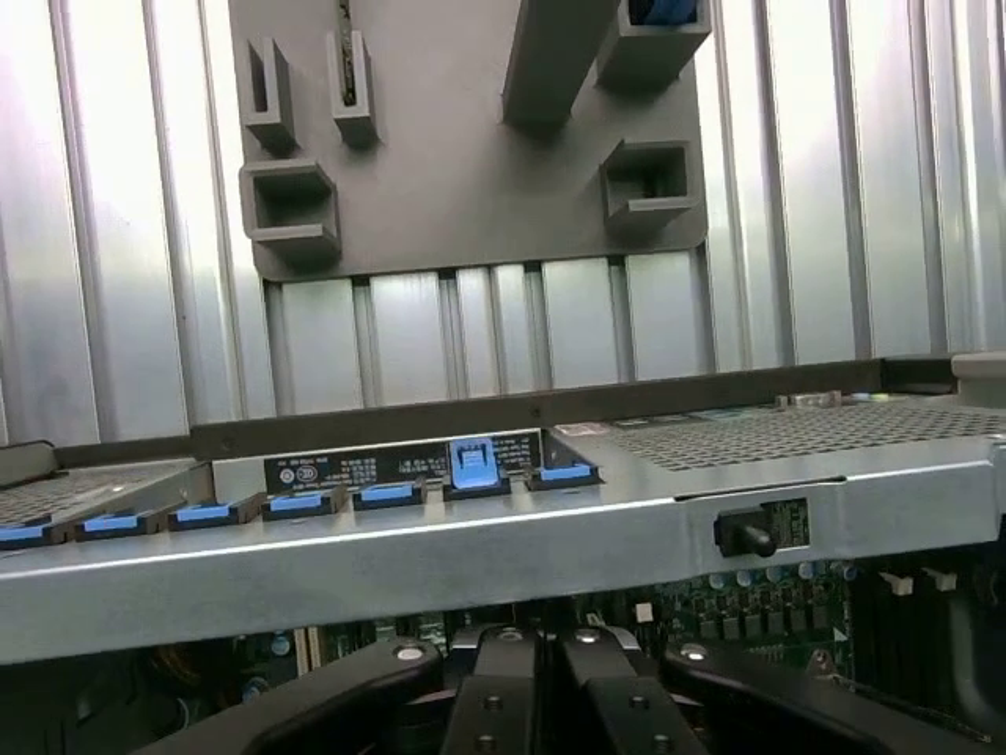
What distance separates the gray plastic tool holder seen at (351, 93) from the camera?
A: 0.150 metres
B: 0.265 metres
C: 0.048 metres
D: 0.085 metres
B
